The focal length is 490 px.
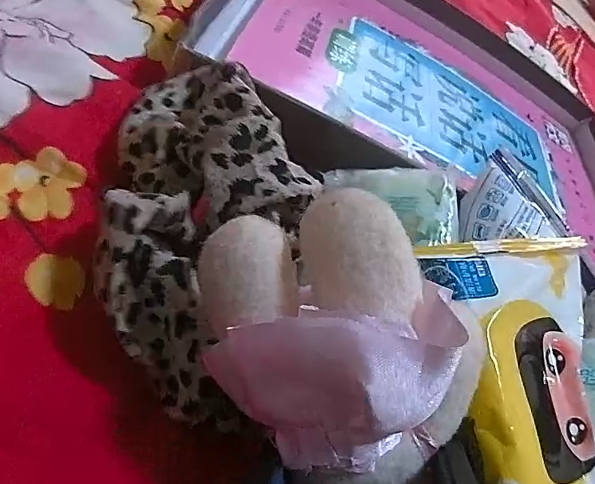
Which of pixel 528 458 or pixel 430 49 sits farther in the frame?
pixel 430 49

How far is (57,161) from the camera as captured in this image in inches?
5.74

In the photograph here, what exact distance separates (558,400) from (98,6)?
24.9cm

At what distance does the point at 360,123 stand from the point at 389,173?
0.254 feet

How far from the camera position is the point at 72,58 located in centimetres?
16.5

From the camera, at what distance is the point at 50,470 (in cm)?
10.6

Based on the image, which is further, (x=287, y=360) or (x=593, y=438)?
(x=593, y=438)

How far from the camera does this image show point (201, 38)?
20.1cm

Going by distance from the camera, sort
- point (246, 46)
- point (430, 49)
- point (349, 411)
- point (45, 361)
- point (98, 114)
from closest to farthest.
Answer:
point (349, 411)
point (45, 361)
point (98, 114)
point (246, 46)
point (430, 49)

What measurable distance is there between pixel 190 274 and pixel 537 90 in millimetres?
365

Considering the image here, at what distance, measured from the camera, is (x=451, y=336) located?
98mm

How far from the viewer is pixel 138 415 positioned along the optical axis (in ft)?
0.411

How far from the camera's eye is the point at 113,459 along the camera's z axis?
0.381 ft

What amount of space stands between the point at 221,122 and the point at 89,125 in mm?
53

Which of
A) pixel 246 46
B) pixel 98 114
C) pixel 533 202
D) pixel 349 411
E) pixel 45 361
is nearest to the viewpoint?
pixel 349 411

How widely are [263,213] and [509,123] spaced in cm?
26.6

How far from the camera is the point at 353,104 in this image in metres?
0.245

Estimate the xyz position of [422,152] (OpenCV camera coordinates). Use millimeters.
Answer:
(64, -48, 249)

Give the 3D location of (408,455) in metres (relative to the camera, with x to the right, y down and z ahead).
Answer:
(0.024, 0.046, 0.099)

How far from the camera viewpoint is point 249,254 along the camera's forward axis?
106 mm

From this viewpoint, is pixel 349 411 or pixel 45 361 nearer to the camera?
pixel 349 411

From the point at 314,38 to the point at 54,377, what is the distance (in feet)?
0.738

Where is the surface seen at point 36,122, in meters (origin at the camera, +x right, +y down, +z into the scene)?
(-0.087, -0.042, 0.145)
